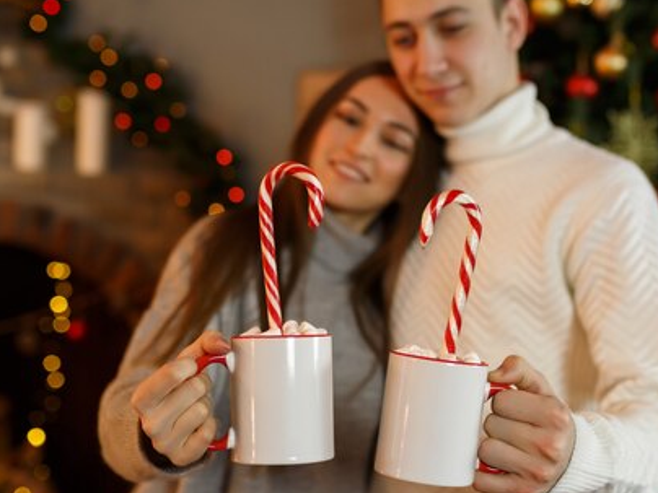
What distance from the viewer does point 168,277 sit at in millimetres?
1461

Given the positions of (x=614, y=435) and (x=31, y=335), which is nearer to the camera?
(x=614, y=435)

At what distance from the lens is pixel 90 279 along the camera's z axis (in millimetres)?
2899

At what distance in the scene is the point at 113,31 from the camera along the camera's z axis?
2863 mm

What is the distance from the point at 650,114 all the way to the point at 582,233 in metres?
0.95

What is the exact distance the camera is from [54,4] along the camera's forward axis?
2770 mm

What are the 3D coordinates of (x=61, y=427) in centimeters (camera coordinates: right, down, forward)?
(-91, 62, 318)

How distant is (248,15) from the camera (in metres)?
2.81

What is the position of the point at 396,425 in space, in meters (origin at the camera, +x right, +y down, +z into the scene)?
(0.07, 0.20, 1.01)

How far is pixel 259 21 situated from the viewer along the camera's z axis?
280 cm

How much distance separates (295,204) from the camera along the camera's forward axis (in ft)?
5.12

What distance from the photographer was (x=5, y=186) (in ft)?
8.75

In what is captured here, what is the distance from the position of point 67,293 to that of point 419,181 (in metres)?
1.79

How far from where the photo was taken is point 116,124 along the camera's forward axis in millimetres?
2693

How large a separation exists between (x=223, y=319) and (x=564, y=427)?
0.60 meters

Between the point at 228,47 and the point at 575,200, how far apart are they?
68.5 inches

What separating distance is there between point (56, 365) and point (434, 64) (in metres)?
2.16

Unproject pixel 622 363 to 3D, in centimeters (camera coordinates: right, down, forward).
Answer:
(39, 16, 121)

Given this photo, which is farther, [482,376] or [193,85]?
[193,85]

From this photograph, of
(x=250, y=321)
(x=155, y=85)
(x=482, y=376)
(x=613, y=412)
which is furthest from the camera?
(x=155, y=85)

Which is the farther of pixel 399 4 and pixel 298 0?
pixel 298 0

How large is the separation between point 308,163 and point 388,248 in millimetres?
213

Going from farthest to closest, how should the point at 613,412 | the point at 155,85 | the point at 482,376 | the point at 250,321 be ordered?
the point at 155,85 → the point at 250,321 → the point at 613,412 → the point at 482,376
